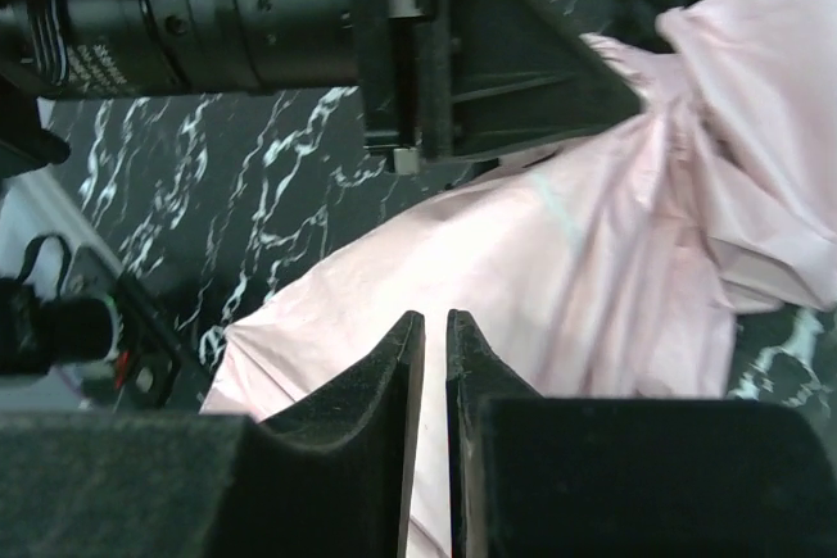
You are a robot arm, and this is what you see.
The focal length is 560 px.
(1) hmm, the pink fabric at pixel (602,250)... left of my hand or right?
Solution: Right
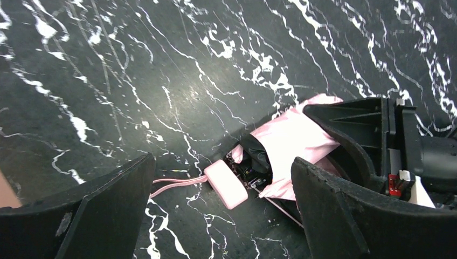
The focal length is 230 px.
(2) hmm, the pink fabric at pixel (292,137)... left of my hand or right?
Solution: Right
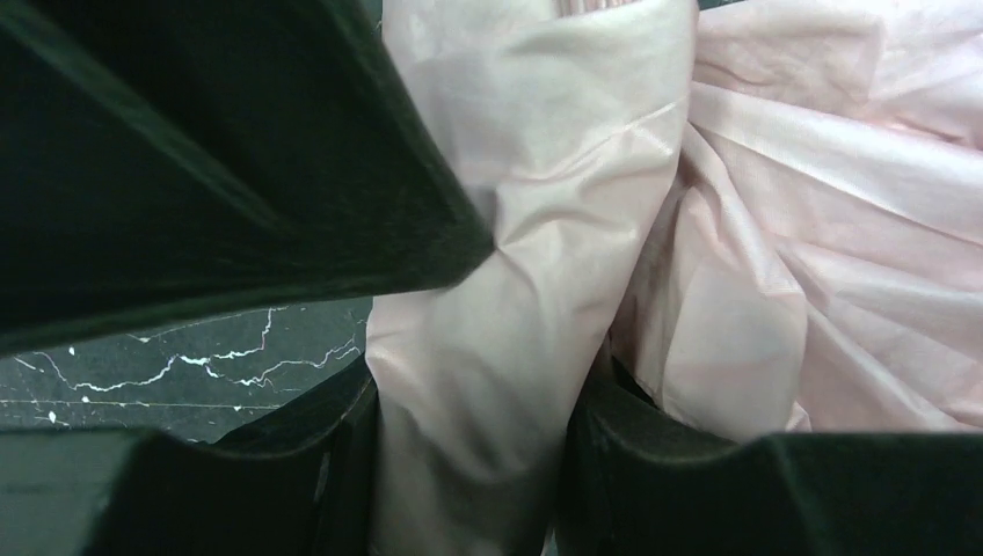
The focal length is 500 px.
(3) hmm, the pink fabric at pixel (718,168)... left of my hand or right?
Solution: Right
